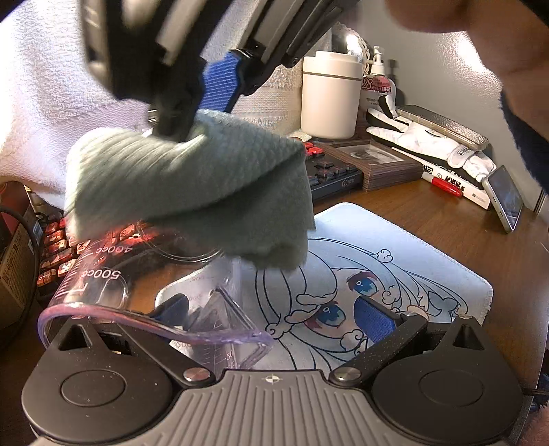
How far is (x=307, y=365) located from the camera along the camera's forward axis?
4.68 inches

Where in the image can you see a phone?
(507, 199)

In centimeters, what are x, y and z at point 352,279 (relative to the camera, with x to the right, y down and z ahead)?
(5.3, 3.2, 17.1)

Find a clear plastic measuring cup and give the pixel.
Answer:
(113, 278)

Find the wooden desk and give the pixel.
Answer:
(446, 219)

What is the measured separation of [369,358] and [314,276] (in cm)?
11.1

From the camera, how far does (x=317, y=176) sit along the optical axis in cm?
25.6

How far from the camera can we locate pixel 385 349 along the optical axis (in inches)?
2.57

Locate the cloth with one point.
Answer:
(192, 185)

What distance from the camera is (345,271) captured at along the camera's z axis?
6.97 inches

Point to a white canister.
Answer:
(331, 92)

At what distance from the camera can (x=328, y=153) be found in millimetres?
320

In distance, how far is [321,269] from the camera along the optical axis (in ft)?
0.58

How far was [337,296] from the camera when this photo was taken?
0.16 m

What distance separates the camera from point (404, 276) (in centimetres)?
17.2

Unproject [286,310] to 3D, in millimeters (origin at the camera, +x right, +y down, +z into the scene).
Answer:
(6, 47, 151)
